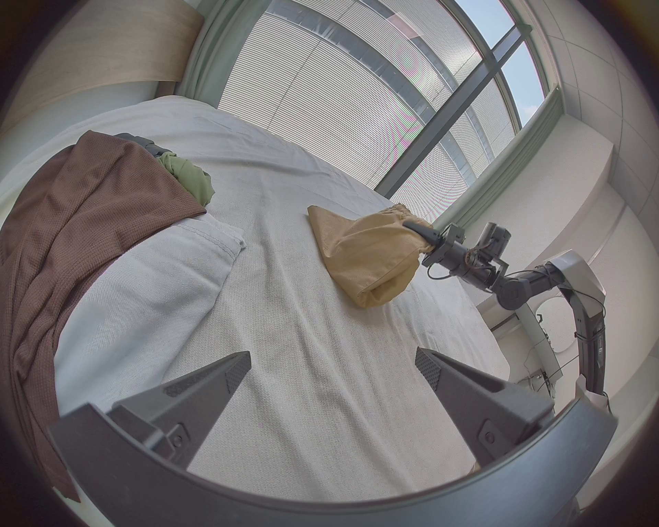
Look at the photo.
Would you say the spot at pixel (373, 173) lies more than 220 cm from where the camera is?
No.
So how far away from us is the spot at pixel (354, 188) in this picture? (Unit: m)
Approx. 0.905 m.
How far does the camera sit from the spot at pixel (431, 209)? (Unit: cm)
Approx. 157.1 cm.
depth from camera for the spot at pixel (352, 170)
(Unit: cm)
Approx. 125.6 cm.
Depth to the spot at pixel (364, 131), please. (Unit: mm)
Approx. 1048 mm.
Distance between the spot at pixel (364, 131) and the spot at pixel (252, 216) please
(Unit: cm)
Approx. 119.0 cm.
